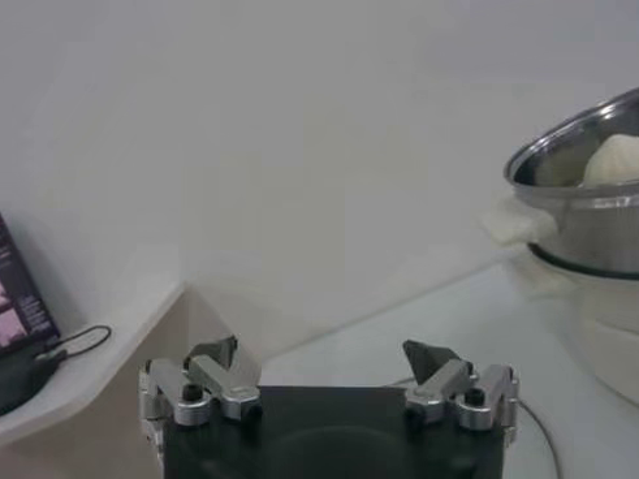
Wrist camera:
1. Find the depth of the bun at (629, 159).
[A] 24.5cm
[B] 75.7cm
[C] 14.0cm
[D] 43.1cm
D
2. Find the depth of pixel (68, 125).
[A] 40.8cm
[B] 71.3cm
B
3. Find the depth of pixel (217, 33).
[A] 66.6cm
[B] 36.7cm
A
